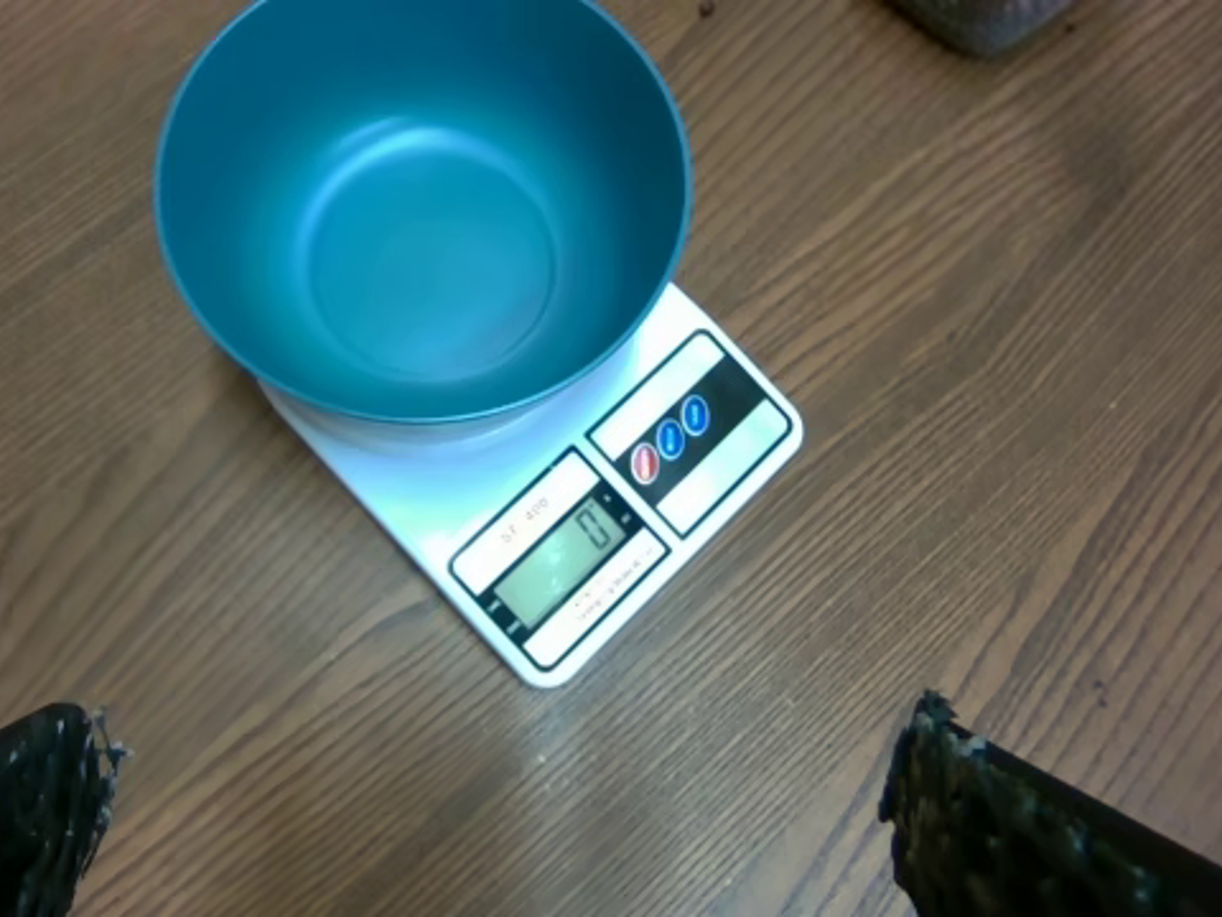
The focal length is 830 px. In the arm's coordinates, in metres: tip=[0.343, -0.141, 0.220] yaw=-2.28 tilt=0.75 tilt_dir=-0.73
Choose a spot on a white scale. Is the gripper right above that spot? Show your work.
White scale: pixel (548, 505)
Going straight down, the gripper lands at: (486, 722)
Error right in the image ~ 0.022 m
Error up in the image ~ 0.078 m
Image right, in the arm's axes = (cos(yaw), sin(yaw)) = (cos(-2.28), sin(-2.28)) = (-0.651, -0.759)
Image up, in the arm's axes = (-sin(yaw), cos(yaw)) = (0.759, -0.651)
Move = error right * image right + error up * image up = 0.022 * (-0.651, -0.759) + 0.078 * (0.759, -0.651) = (0.045, -0.067) m
Goal = tip + move = (0.343, -0.141) + (0.045, -0.067) = (0.388, -0.208) m
Length of the move = sqrt(0.045**2 + (-0.067)**2) = 0.081 m
Lined up (within 0.02 m)? 0.081 >= 0.02, so no
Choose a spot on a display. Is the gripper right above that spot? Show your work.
Display: pixel (556, 569)
Going straight down, the gripper lands at: (486, 722)
Error right in the image ~ 0.025 m
Error up in the image ~ 0.055 m
Image right, in the arm's axes = (cos(yaw), sin(yaw)) = (cos(-2.28), sin(-2.28)) = (-0.651, -0.759)
Image up, in the arm's axes = (-sin(yaw), cos(yaw)) = (0.759, -0.651)
Move = error right * image right + error up * image up = 0.025 * (-0.651, -0.759) + 0.055 * (0.759, -0.651) = (0.025, -0.055) m
Goal = tip + move = (0.343, -0.141) + (0.025, -0.055) = (0.368, -0.196) m
Length of the move = sqrt(0.025**2 + (-0.055)**2) = 0.060 m
Lined up (within 0.02 m)? 0.060 >= 0.02, so no
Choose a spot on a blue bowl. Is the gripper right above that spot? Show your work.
Blue bowl: pixel (426, 189)
Going straight down, the gripper lands at: (486, 722)
Error right in the image ~ -0.027 m
Error up in the image ~ 0.198 m
Image right, in the arm's axes = (cos(yaw), sin(yaw)) = (cos(-2.28), sin(-2.28)) = (-0.651, -0.759)
Image up, in the arm's axes = (-sin(yaw), cos(yaw)) = (0.759, -0.651)
Move = error right * image right + error up * image up = -0.027 * (-0.651, -0.759) + 0.198 * (0.759, -0.651) = (0.168, -0.108) m
Goal = tip + move = (0.343, -0.141) + (0.168, -0.108) = (0.511, -0.249) m
Length of the move = sqrt(0.168**2 + (-0.108)**2) = 0.200 m
Lined up (within 0.02 m)? 0.200 >= 0.02, so no
